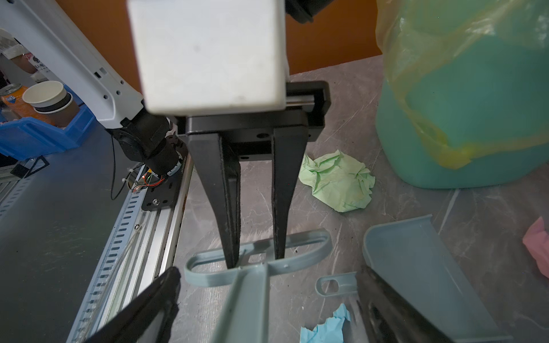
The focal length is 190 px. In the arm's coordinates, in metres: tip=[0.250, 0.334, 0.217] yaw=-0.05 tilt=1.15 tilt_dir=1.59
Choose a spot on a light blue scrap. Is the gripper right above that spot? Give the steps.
Light blue scrap: at (330, 329)
Spot straight below the gripper: (268, 278)
Error right in the picture ≈ 0.044 m
Error up in the picture ≈ -0.020 m
Picture right, in the arm's axes = (cos(yaw), sin(yaw)) = (cos(-0.05), sin(-0.05)) = (0.999, -0.050)
Picture up, in the arm's axes = (-sin(yaw), cos(yaw)) = (0.050, 0.999)
Move = error right × picture right + error up × picture up = 0.044 × (0.999, -0.050) + (-0.020) × (0.050, 0.999) = (0.043, -0.022) m
New position = tip + move = (0.250, 0.334) + (0.043, -0.022) = (0.293, 0.312) m
Distance to move = √(0.043² + (-0.022)²) = 0.048 m
Lined up (within 0.02 m)? 0.048 ≥ 0.02, so no
